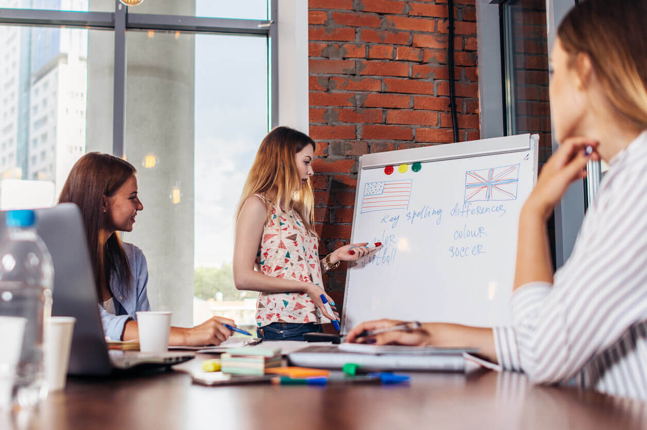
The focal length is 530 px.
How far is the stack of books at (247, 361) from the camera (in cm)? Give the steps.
Edges: (220, 360), (281, 360)
True span ≈ 9.7 cm
Apparent span = 281 - 220 = 61 px
Distance = focal length * true span / apparent span = 530 * 9.7 / 61 = 84.3 cm
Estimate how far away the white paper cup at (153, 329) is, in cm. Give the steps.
Edges: (153, 311), (153, 353)
True span ≈ 8.7 cm
Apparent span = 353 - 311 = 42 px
Distance = focal length * true span / apparent span = 530 * 8.7 / 42 = 109.8 cm
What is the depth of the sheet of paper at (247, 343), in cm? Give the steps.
Edges: (198, 348), (304, 347)
True span ≈ 23.4 cm
Apparent span = sqrt((304 - 198)^2 + (348 - 347)^2) = 106 px
Distance = focal length * true span / apparent span = 530 * 23.4 / 106 = 117.0 cm
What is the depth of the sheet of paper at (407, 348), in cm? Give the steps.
Edges: (337, 347), (476, 353)
True span ≈ 23.6 cm
Apparent span = sqrt((476 - 337)^2 + (353 - 347)^2) = 139 px
Distance = focal length * true span / apparent span = 530 * 23.6 / 139 = 90.0 cm
